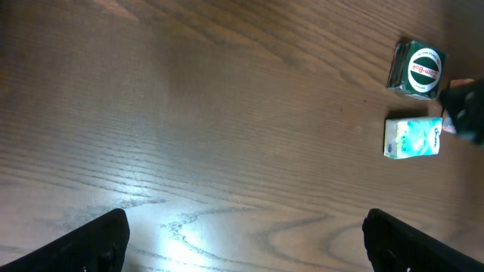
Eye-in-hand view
Operator: I need the distance between the fingertips and the green pack near (419, 60). Use a full sentence.
Robot: The straight-line distance between the gripper tips and the green pack near (419, 60) is 342 millimetres.
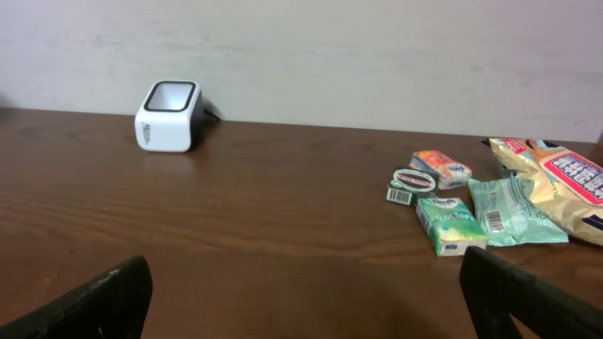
Operator: I need the distance between the fingertips and the green pack near (513, 222). Use a full sentence.
Robot: The straight-line distance between the gripper tips and the green pack near (513, 222) is 346 millimetres.
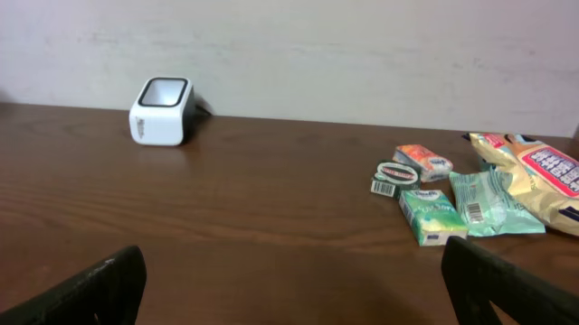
Operator: I need the distance between the fingertips and the green pack near (495, 216). Use a full sentence.
Robot: The straight-line distance between the gripper tips and the green pack near (495, 216) is 347 millimetres.
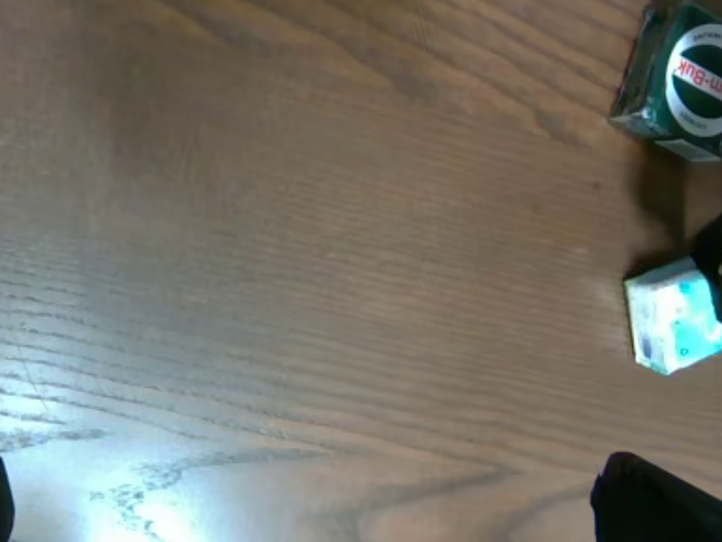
Operator: I need the distance between the fingertips and the green box near (698, 62). Use a full sentence.
Robot: The straight-line distance between the gripper tips and the green box near (698, 62) is 327 millimetres.
